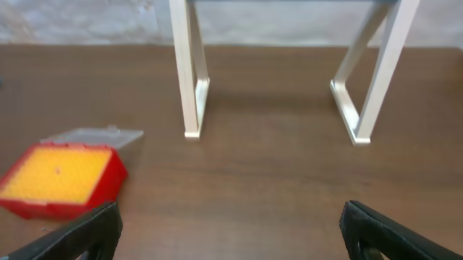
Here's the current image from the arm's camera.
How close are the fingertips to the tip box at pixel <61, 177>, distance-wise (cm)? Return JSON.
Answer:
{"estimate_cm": 29.1}
